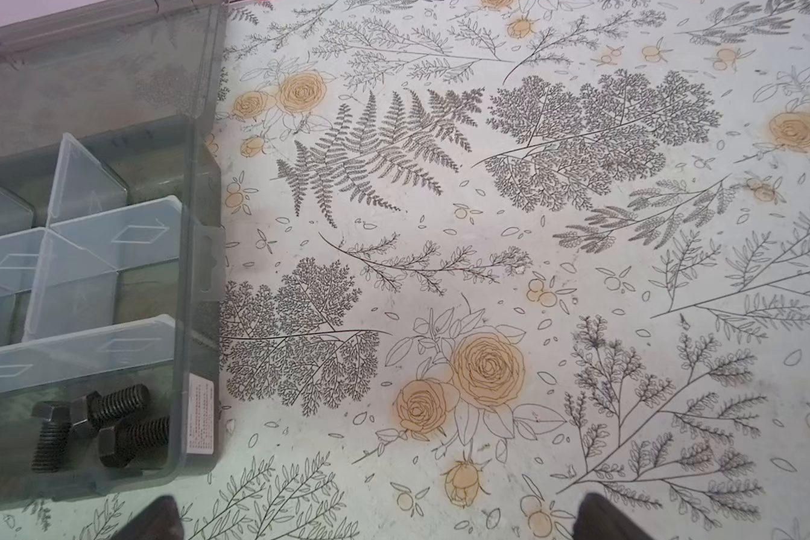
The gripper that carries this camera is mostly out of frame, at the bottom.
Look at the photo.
Could you tell me how far to the left or right the screws near (116, 443) is from the fingers? A rough figure will do. -> Left by 5 in.
What's the remaining forward stroke to the screws near (116, 443)? A rough figure will do. -> 4 in.
